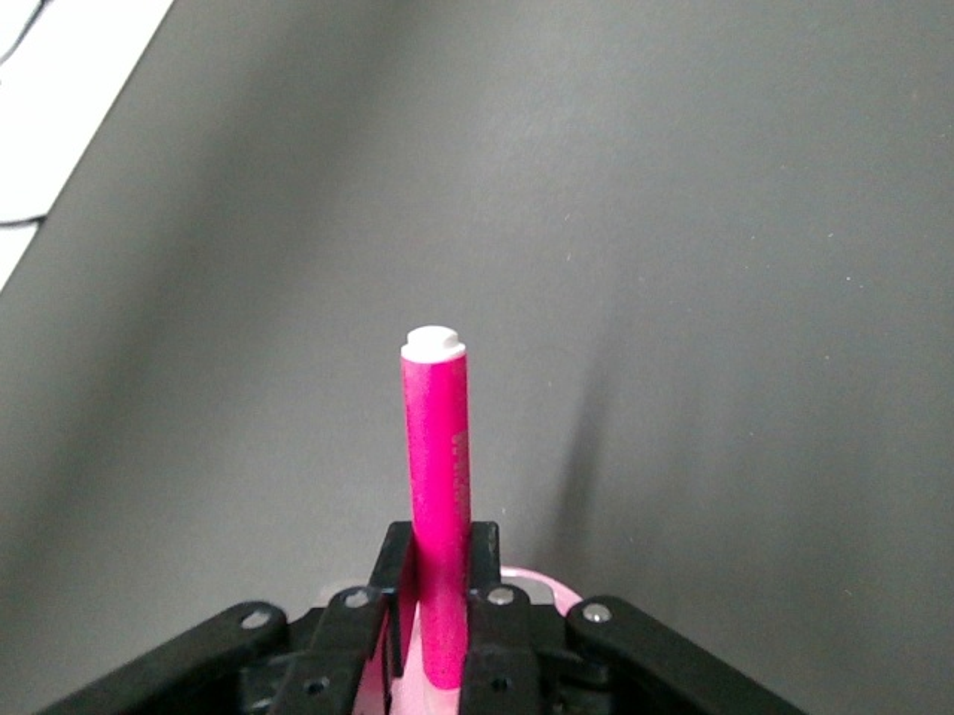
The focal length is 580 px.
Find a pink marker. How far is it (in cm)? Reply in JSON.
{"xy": [433, 356], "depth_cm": 13.0}
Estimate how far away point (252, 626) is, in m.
0.11
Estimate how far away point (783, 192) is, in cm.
34.4
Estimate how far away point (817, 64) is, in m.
0.37
